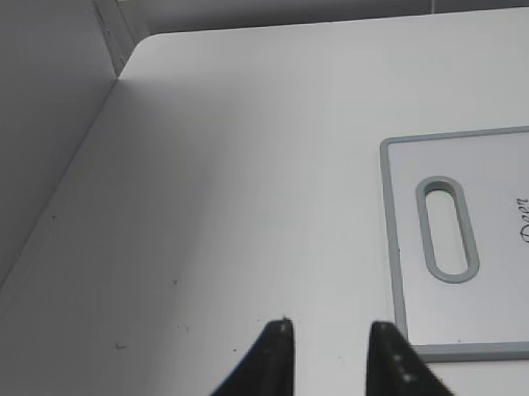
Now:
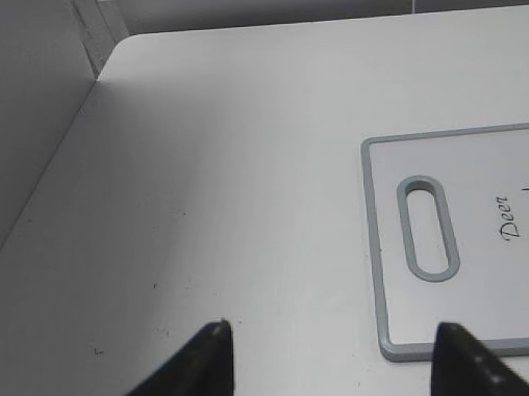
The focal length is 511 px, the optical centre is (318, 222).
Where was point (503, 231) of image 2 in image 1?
[524, 233]
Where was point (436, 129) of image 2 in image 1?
[456, 129]
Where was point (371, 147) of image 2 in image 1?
[389, 147]
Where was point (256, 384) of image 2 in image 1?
hidden
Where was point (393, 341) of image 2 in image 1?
[411, 341]
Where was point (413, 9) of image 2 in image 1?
[433, 10]
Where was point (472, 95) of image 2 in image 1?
[492, 95]
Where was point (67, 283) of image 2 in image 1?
[88, 279]
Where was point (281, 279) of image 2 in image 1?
[299, 277]
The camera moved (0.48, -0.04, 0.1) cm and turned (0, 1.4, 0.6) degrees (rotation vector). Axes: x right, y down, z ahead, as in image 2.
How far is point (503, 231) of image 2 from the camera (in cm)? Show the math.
Match in image 1: (524, 233)
Lens distortion: small
With the camera's turn undone = (524, 233) rotated by (0, -1.4, -0.6) degrees = (510, 231)
Parallax in x = 510 − 503 = 7 px, too small to triangulate
Estimated depth ≈ 40.4 cm
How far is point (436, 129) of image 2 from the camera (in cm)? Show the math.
Match in image 1: (456, 129)
Lens distortion: small
With the camera's turn undone = (456, 129) rotated by (0, -1.4, -0.6) degrees = (442, 128)
Parallax in x = 442 − 436 = 6 px, too small to triangulate
Estimated depth ≈ 49.5 cm
